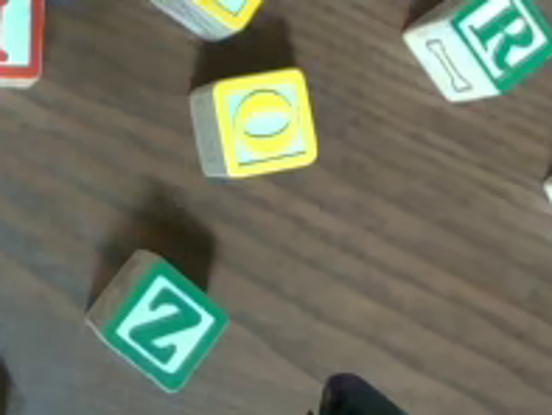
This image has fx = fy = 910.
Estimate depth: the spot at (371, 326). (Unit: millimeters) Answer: 334
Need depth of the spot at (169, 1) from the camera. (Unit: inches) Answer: 11.4
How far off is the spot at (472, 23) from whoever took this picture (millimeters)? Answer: 308
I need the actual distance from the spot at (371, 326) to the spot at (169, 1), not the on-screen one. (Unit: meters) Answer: 0.131
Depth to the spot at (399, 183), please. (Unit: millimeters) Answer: 335
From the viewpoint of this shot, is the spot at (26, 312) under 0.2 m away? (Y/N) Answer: N
